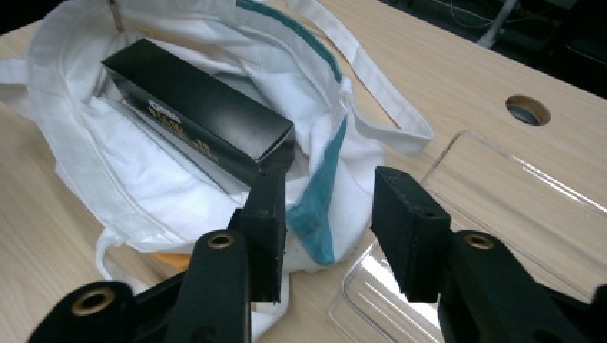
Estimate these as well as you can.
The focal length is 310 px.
Q: depth from camera for the bag at (319, 205)
A: 17.2 centimeters
Q: Say whether the spot at pixel (358, 153) sits closer to the lens than the spot at pixel (354, 83) does.
A: yes
Q: Which one is more in the foreground, the spot at pixel (119, 283) or the spot at pixel (291, 39)?
A: the spot at pixel (119, 283)
Q: how far away is the spot at pixel (580, 290) from the box at (201, 109)
A: 33.6 centimeters
Q: I need to know which is nearer the camera, the box at (201, 109) or the spot at pixel (464, 130).
A: the box at (201, 109)
